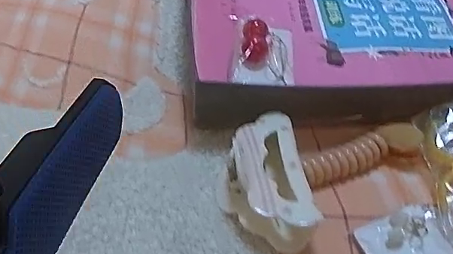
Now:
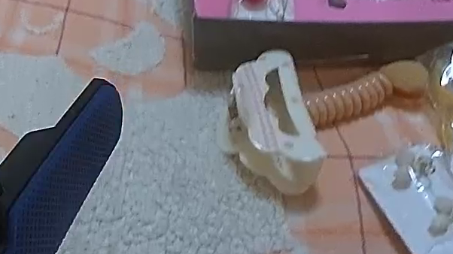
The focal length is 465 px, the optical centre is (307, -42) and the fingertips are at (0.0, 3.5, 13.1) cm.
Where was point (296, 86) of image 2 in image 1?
[295, 150]
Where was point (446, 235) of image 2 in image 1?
out of view
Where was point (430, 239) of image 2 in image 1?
out of view
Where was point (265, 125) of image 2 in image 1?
[264, 189]
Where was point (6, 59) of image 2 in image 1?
[9, 111]
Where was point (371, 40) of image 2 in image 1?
[368, 100]
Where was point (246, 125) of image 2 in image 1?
[245, 189]
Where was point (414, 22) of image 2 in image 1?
[411, 84]
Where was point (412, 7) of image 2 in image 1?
[410, 65]
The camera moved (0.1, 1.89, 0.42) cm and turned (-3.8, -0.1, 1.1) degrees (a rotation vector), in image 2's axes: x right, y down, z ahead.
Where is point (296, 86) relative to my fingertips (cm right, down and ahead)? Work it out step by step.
Match in image 1: (295, 150)
Lens distortion: too large to triangulate
Depth by eye ≈ 21.8 cm
Right of the camera ≈ -0.5 cm
Down from the camera ≈ 6.2 cm
Offset = (right, down, depth) − fingertips = (-0.5, 6.2, 21.8) − (0.0, 3.5, 13.1) = (-0.5, 2.7, 8.7) cm
If I closed now, would that point be between the fingertips? no
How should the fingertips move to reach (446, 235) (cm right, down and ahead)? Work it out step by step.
Match in image 1: out of view, so can't triangulate
Depth by eye ≈ 16.8 cm
Right of the camera ≈ 6.0 cm
Down from the camera ≈ 12.0 cm
Offset = (right, down, depth) − fingertips = (6.0, 12.0, 16.8) − (0.0, 3.5, 13.1) = (6.0, 8.5, 3.7) cm
If I closed now, would that point be between the fingertips? no
